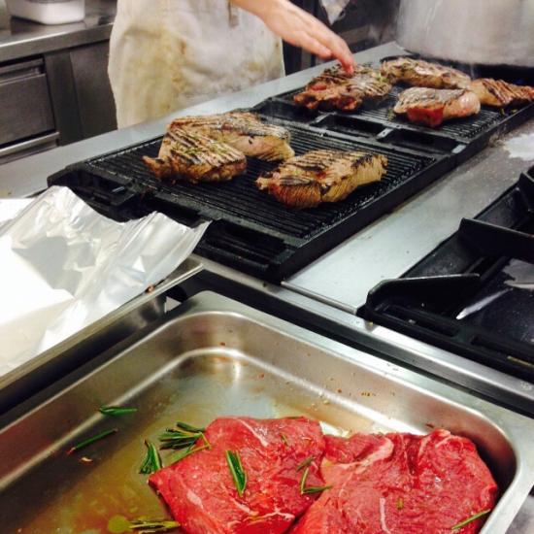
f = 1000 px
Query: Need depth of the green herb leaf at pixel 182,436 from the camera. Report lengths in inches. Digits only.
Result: 34.6
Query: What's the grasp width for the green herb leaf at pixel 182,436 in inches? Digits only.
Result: 0.9
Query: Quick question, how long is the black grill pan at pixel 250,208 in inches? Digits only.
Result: 17.7
